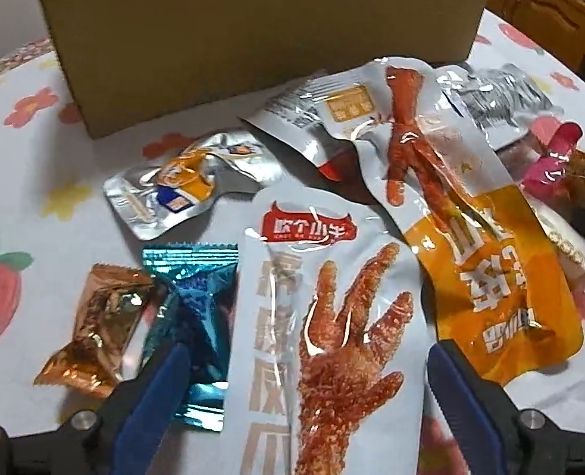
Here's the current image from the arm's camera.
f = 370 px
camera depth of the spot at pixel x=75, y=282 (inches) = 6
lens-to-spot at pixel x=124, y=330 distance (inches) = 5
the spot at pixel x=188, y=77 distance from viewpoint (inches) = 8
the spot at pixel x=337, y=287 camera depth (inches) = 5
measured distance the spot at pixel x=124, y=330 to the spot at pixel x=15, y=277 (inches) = 3
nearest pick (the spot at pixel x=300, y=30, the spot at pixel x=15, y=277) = spot at pixel x=15, y=277
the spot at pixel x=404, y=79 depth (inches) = 7
